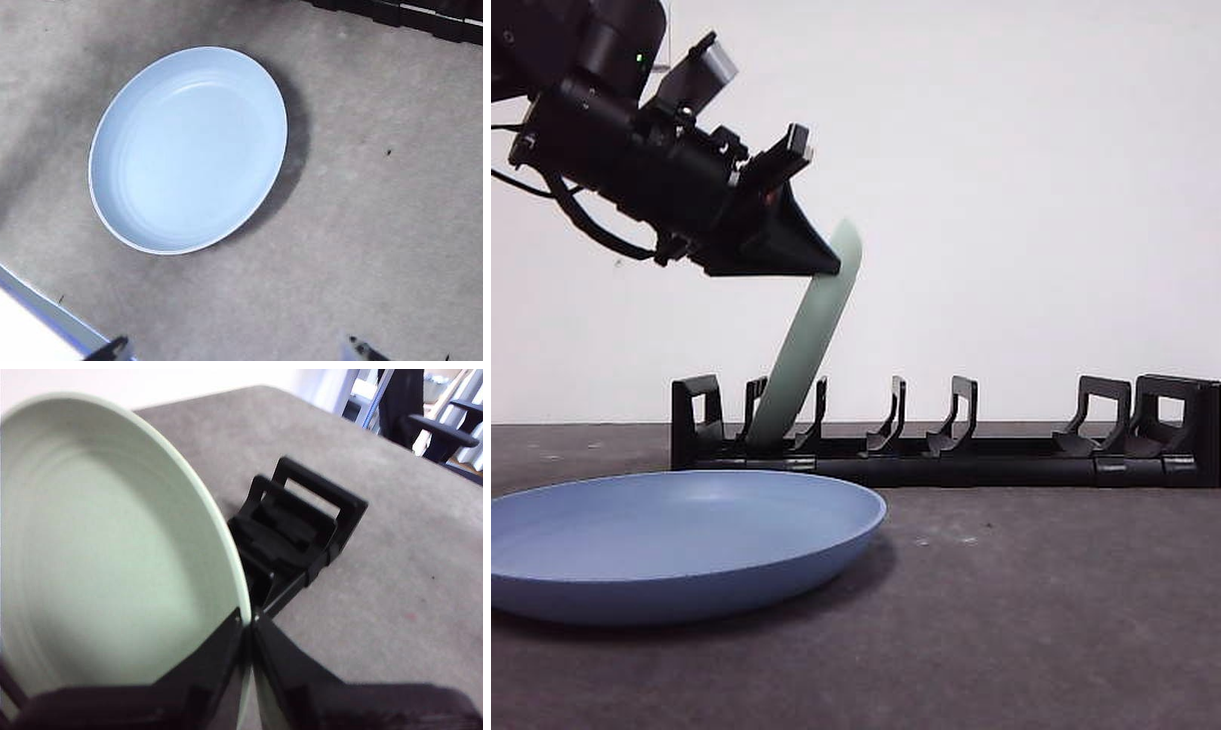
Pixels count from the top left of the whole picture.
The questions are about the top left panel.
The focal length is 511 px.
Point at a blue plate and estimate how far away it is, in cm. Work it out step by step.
Position in the image: (189, 148)
Edge pixels: (109, 229), (267, 71)
Span in the image = sqrt((267 - 109)^2 + (229 - 71)^2) = 223 px
Actual span: about 19.8 cm
Depth = focal length * actual span / span in the image = 511 * 19.8 / 223 = 45.4 cm
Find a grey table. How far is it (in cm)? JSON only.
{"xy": [419, 184], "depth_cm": 39.8}
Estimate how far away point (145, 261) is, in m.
0.47
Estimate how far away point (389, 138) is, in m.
0.42
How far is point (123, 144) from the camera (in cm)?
50.2
